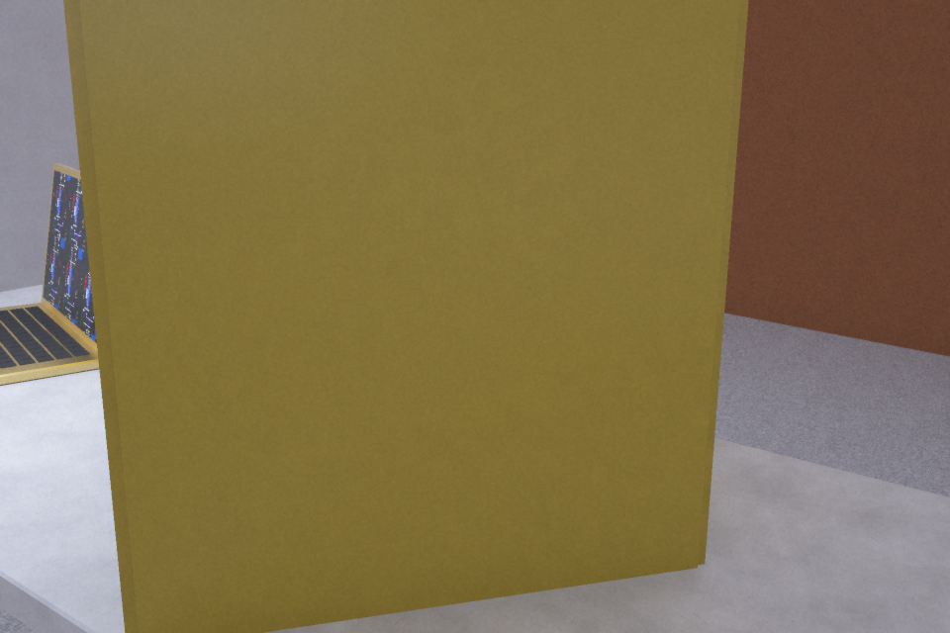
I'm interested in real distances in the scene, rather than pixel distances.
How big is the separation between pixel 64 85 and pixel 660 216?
3.934 m

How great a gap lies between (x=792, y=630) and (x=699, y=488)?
0.104m

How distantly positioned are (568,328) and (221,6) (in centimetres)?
26.5

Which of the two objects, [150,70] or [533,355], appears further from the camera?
[533,355]

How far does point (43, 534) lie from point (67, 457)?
0.474 feet

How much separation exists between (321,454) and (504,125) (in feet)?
0.709

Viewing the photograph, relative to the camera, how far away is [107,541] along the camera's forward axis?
26.67 inches

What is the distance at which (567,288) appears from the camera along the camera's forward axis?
1.869ft

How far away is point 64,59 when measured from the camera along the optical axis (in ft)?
12.892

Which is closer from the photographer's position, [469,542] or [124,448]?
[124,448]

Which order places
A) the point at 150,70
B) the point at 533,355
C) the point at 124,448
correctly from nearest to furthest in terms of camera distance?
the point at 150,70
the point at 124,448
the point at 533,355

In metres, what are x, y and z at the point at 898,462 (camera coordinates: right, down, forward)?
(1.255, 0.433, 2.823)

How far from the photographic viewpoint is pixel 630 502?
620 millimetres

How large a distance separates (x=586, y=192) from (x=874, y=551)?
34.3 centimetres

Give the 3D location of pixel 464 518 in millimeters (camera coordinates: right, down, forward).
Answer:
(-6, 125, 589)

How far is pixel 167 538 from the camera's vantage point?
539 millimetres

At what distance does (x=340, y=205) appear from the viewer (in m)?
0.520

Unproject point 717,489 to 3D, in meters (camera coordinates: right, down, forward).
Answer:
(0.197, 0.140, 0.770)

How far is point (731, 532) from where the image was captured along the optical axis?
69.8cm

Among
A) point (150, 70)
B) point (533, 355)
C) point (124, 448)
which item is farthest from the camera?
point (533, 355)

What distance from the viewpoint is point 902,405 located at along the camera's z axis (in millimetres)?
3305

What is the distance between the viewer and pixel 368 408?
0.554 m
